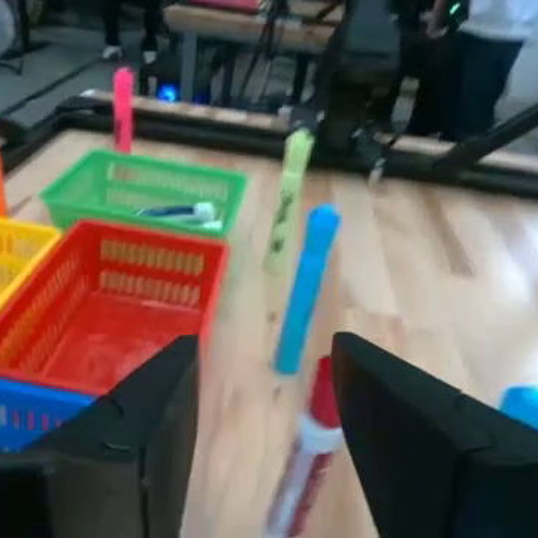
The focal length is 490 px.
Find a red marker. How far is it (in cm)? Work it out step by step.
Pixel: (320, 432)
Opposite edges: (293, 446), (330, 458)
Span in the image = √((330 − 293)² + (458 − 446)²) = 39 px
Physical span ≈ 1.5 cm
Depth = focal length × physical span ÷ span in the image = 490 × 1.5 ÷ 39 = 18.8 cm
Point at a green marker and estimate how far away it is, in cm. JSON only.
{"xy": [301, 141], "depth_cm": 36.0}
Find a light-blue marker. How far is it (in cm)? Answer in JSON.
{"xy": [323, 217], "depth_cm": 26.4}
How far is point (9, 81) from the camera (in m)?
3.49
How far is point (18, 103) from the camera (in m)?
3.01
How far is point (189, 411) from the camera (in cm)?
8.7
